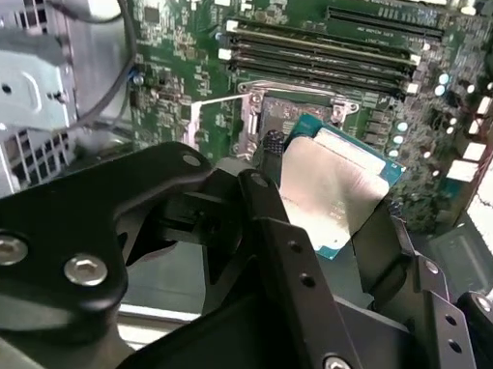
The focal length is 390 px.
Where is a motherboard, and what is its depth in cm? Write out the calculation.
Location: (239, 58)
Opposite edges: (129, 100), (465, 109)
Span in pixels = √((465 − 129)² + (109 − 100)²) = 336 px
Real span ≈ 28.5 cm
Distance = focal length × real span ÷ span in pixels = 390 × 28.5 ÷ 336 = 33.1 cm
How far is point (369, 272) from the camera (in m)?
0.139
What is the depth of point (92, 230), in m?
0.069
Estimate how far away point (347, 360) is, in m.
0.064
